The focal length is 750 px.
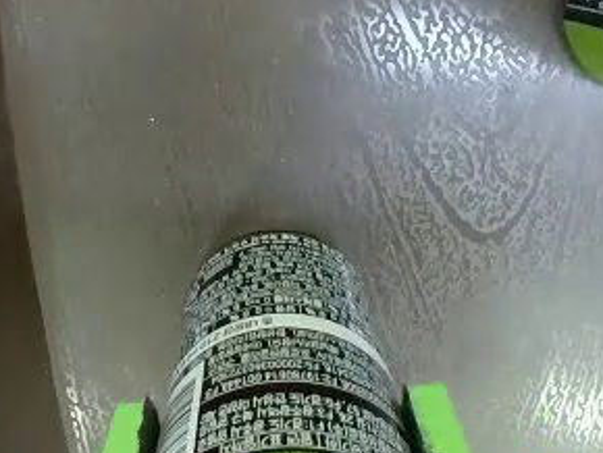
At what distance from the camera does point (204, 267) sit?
0.211m

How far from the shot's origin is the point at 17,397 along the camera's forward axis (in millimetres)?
217

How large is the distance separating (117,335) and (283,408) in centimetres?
11.7

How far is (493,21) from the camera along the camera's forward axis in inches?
7.77

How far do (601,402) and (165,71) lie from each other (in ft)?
0.598

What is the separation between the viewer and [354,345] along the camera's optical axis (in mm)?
149

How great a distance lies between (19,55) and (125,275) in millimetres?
71

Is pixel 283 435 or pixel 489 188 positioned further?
pixel 489 188

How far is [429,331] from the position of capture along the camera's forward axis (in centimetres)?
23.1

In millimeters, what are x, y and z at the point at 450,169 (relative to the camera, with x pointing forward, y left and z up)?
(212, -42, 16)

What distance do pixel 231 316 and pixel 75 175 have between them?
0.076 meters

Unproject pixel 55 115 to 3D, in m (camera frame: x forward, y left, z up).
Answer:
(0.199, 0.068, 0.031)

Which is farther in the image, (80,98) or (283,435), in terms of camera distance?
(80,98)

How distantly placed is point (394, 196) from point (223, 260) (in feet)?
0.172

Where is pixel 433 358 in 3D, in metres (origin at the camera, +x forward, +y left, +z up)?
(0.234, -0.042, -0.042)

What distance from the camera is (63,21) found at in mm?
190

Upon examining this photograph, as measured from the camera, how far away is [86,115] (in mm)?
200

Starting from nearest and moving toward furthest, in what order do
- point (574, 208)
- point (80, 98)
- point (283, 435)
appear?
point (283, 435)
point (80, 98)
point (574, 208)

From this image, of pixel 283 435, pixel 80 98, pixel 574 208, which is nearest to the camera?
pixel 283 435

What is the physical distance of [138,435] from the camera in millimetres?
131

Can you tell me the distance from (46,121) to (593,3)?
148 millimetres

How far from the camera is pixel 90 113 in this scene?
0.655 feet
